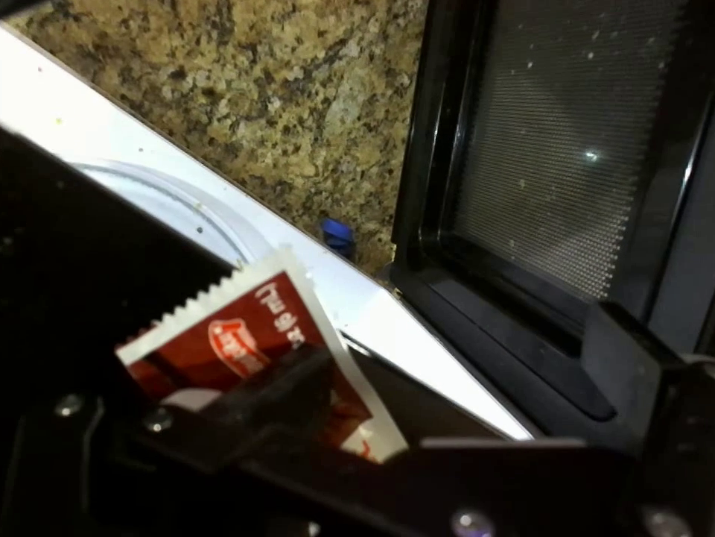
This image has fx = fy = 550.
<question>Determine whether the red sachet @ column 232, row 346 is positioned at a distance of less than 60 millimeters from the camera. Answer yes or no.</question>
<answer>No</answer>
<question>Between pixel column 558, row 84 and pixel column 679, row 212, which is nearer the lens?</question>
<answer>Pixel column 679, row 212</answer>
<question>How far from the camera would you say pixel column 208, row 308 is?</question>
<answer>120 millimeters</answer>
